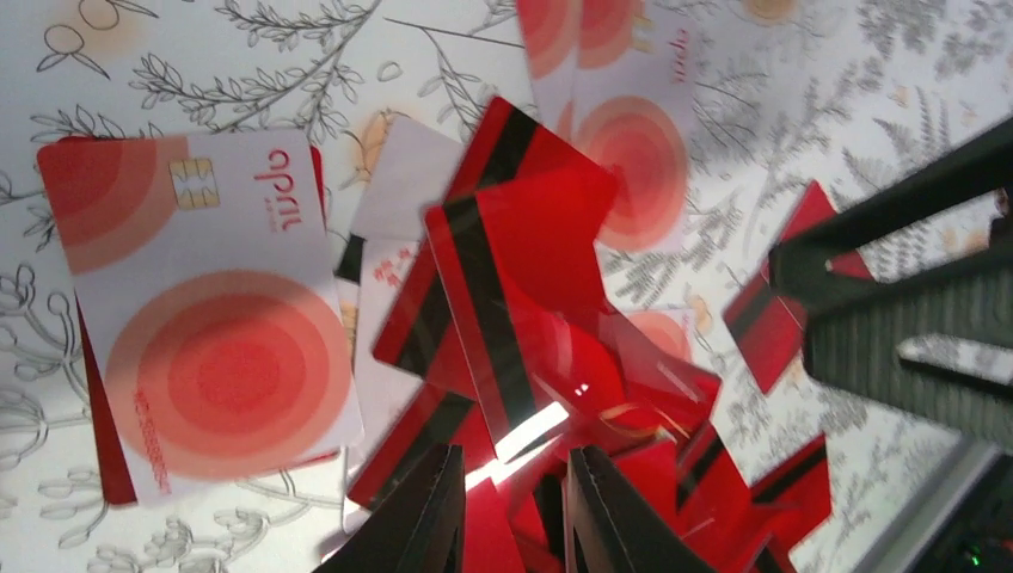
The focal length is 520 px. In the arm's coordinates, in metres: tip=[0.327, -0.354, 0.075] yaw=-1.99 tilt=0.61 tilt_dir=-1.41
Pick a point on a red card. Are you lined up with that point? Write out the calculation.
Red card: at (117, 486)
Going straight down, the gripper lands at: (408, 382)
Error right in the picture: about -0.071 m
Error up in the picture: about -0.014 m
Picture right, in the arm's axes = (cos(yaw), sin(yaw)) = (cos(-1.99), sin(-1.99)) = (-0.407, -0.913)
Picture up, in the arm's axes = (-sin(yaw), cos(yaw)) = (0.913, -0.407)
Move = error right * picture right + error up * picture up = -0.071 * (-0.407, -0.913) + (-0.014) * (0.913, -0.407) = (0.016, 0.071) m
New position = tip + move = (0.327, -0.354) + (0.016, 0.071) = (0.343, -0.283) m
Distance to move = sqrt(0.016^2 + 0.071^2) = 0.073 m
Lined up (within 0.02 m)? 0.073 >= 0.02, so no
